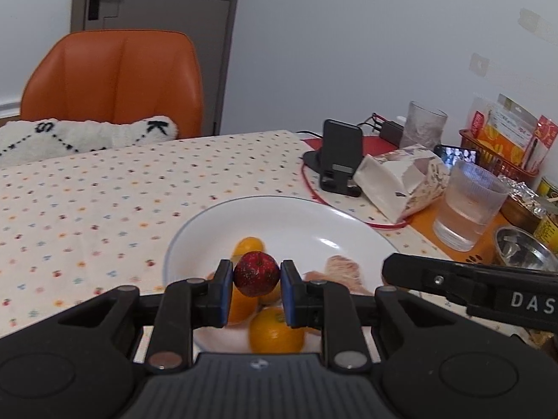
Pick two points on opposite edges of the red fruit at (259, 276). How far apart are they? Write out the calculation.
True span ≈ 2.0 cm
Endpoints: (237, 263), (275, 286)
Span in the image = √((275 - 237)² + (286 - 263)²) = 44 px
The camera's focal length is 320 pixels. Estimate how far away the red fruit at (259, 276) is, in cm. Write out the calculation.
Distance = focal length · true span / span in the image = 320 · 2.0 / 44 = 14.5 cm
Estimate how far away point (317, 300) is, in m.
0.102
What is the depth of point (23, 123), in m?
0.578
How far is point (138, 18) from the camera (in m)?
1.331
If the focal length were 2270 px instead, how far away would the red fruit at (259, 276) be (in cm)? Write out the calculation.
Distance = focal length · true span / span in the image = 2270 · 2.0 / 44 = 103.2 cm
